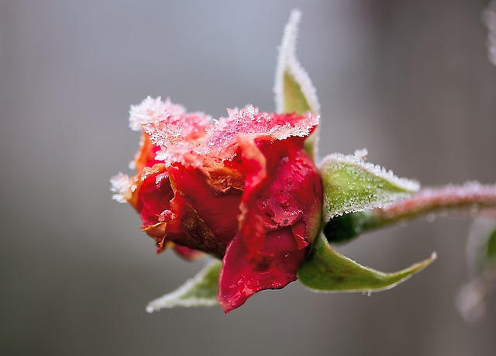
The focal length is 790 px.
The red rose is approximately 41 millimeters in width.
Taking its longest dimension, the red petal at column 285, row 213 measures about 32 millimeters.
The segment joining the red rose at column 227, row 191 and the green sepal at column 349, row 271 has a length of 32 millimeters.
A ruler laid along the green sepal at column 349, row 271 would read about 26 millimeters.
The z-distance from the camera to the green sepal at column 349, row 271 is 158 millimeters.
